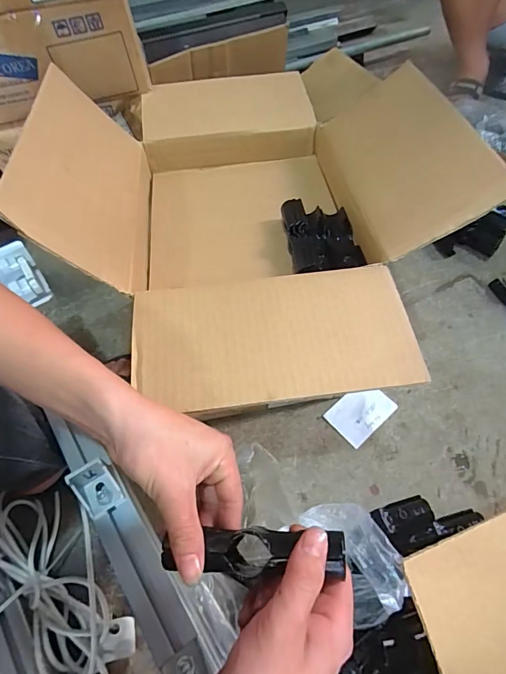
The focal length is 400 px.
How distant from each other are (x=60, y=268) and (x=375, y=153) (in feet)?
2.056

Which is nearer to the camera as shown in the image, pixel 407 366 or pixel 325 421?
pixel 407 366

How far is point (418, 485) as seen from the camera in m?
0.557

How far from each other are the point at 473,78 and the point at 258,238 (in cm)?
85.3

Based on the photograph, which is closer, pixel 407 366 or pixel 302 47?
pixel 407 366

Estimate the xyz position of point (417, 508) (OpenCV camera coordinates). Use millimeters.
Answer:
(212, 221, 521)

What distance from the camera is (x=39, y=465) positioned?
1.439 ft

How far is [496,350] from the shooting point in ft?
2.161

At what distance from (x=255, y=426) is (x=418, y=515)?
246 millimetres

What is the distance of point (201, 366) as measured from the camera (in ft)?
1.187

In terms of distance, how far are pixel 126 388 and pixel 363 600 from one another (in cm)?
32.2

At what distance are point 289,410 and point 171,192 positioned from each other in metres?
0.382

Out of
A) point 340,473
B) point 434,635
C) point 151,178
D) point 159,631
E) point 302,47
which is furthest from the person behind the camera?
point 302,47

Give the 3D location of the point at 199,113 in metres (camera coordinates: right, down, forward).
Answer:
(-0.092, -0.382, 0.674)

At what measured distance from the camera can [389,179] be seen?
0.497 meters

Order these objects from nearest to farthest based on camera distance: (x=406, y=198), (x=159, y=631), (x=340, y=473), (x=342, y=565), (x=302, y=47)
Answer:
(x=342, y=565) → (x=159, y=631) → (x=406, y=198) → (x=340, y=473) → (x=302, y=47)

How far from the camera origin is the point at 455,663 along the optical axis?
323 millimetres

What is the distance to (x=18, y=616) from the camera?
1.515 feet

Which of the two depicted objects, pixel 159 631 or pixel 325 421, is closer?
pixel 159 631

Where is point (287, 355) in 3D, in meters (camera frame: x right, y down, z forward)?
(0.031, 0.016, 0.363)

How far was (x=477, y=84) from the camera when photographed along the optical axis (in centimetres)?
96.0

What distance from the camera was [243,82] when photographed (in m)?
0.651

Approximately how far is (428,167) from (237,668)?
18.89 inches
